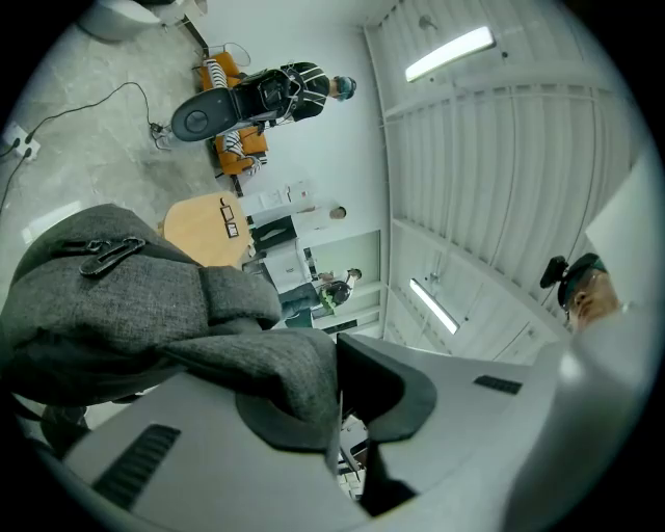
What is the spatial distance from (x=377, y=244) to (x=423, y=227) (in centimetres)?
121.1

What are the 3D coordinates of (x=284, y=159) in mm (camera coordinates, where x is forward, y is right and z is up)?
(2032, -688, 1531)

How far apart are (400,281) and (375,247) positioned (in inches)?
37.58

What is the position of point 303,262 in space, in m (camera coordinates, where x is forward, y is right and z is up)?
(2.713, -0.467, 0.002)

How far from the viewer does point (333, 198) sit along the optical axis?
2502 millimetres

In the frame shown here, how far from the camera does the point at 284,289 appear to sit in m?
2.66

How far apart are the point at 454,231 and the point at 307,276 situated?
7.476 feet

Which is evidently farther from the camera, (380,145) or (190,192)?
(380,145)

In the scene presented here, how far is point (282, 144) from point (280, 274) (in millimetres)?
2006

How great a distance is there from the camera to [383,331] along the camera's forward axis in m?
4.54

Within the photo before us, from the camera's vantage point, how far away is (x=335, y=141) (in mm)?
2044

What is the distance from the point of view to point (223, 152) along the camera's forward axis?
135.0 cm

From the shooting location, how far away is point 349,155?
2192 millimetres

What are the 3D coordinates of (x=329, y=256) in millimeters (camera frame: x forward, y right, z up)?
(3182, -15, 130)

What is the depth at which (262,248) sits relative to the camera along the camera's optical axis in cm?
242.0

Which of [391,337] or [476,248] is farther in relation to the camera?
[391,337]

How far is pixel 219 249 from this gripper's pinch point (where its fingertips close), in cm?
97.1

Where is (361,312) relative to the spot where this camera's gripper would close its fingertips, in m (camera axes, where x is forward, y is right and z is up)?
(4.110, 0.842, -1.341)

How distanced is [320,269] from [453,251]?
7.918 ft

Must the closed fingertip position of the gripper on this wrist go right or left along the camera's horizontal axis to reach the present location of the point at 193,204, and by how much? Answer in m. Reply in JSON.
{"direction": "left", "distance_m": 0.709}

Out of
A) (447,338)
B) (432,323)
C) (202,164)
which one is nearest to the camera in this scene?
(202,164)

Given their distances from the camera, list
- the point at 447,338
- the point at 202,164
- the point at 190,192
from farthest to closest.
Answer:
the point at 447,338
the point at 202,164
the point at 190,192

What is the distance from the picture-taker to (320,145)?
2.04m

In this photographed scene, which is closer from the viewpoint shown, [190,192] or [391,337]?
[190,192]

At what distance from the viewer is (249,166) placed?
156.6 centimetres

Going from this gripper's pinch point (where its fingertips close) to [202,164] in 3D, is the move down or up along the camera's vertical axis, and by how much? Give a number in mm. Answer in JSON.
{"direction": "up", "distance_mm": 1097}

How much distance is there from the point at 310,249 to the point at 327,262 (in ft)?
1.59
